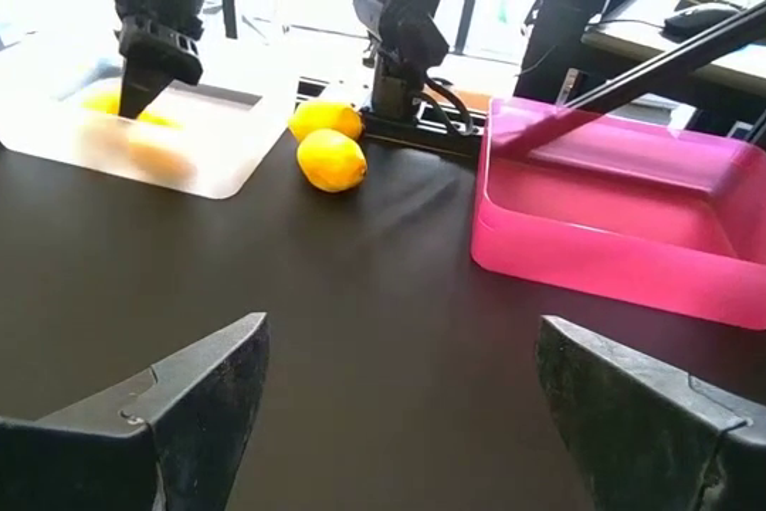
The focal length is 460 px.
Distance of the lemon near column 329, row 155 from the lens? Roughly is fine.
Around 0.39 meters.
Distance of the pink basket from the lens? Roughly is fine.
Around 0.44 meters.
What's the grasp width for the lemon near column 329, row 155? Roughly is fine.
Around 0.05 meters.
